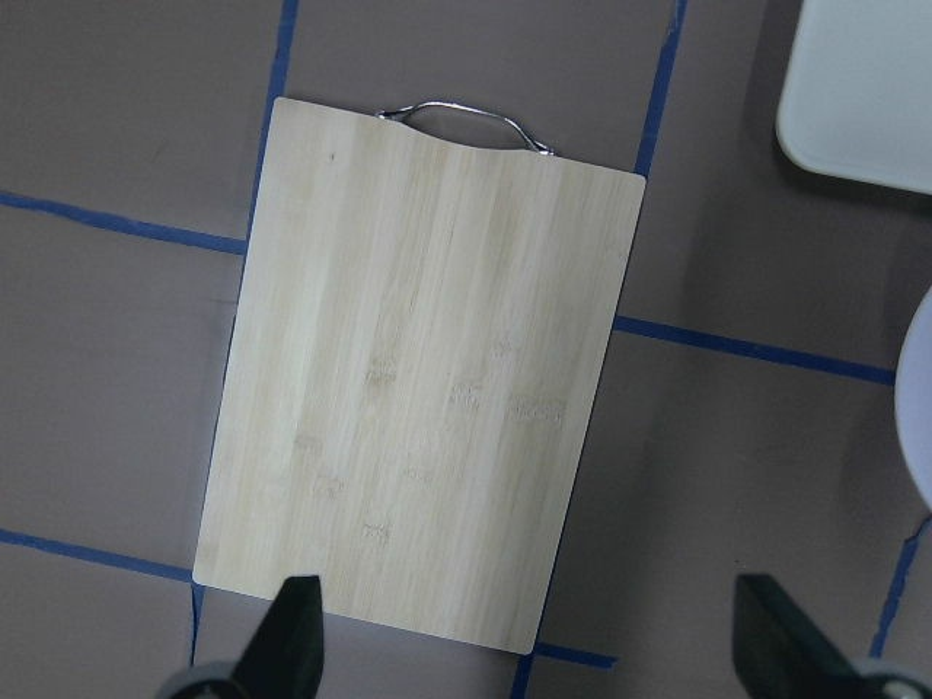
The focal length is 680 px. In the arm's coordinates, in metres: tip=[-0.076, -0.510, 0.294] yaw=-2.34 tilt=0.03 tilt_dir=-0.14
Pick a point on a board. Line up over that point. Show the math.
Board: pixel (431, 280)
Spot straight below the gripper: (500, 401)
Error right in the image ≈ -0.043 m
Error up in the image ≈ 0.081 m
Image right, in the arm's axes = (cos(yaw), sin(yaw)) = (cos(-2.34), sin(-2.34)) = (-0.696, -0.718)
Image up, in the arm's axes = (-sin(yaw), cos(yaw)) = (0.718, -0.696)
Move = error right × image right + error up × image up = -0.043 × (-0.696, -0.718) + 0.081 × (0.718, -0.696) = (0.088, -0.026) m
New position = tip + move = (-0.076, -0.510) + (0.088, -0.026) = (0.012, -0.536) m
Distance to move = √(0.088² + (-0.026)²) = 0.092 m
Lined up before the move (within 0.02 m)? 0.092 ≥ 0.02, so no
